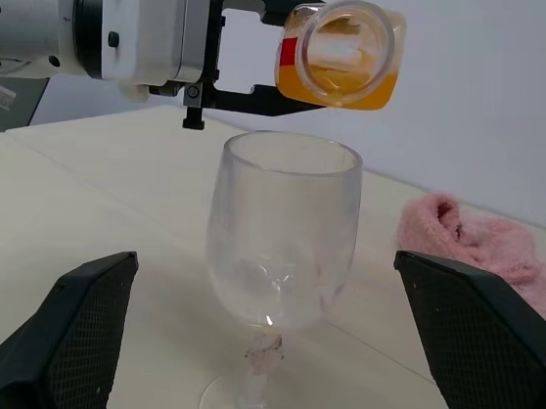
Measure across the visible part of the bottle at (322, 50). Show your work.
True size ~ 5.2 cm
Edges: (279, 45), (400, 60)
Apparent size = sqrt((400 - 279)**2 + (60 - 45)**2) = 122 px
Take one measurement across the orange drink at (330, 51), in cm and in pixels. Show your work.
True size ~ 5.3 cm
Edges: (278, 46), (402, 60)
Apparent size = sqrt((402 - 278)**2 + (60 - 46)**2) = 125 px
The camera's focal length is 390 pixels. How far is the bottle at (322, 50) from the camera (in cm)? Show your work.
Depth = focal length * true size / apparent size = 390 * 5.2 / 122 = 16.6 cm
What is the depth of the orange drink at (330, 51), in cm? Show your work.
Depth = focal length * true size / apparent size = 390 * 5.3 / 125 = 16.5 cm
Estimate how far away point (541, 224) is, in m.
0.540
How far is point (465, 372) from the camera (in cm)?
7.3
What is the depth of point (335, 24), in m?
0.158
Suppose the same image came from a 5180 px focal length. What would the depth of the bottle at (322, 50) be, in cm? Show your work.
Depth = focal length * true size / apparent size = 5180 * 5.2 / 122 = 220.8 cm
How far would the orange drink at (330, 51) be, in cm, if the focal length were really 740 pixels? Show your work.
Depth = focal length * true size / apparent size = 740 * 5.3 / 125 = 31.4 cm
